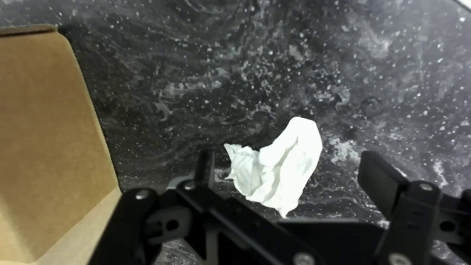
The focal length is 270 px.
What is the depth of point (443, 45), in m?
0.147
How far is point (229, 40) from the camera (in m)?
0.164
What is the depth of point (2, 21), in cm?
18.3
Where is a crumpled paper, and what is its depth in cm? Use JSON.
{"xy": [278, 166], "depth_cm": 15.7}
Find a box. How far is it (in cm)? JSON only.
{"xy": [48, 121], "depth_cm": 16.2}
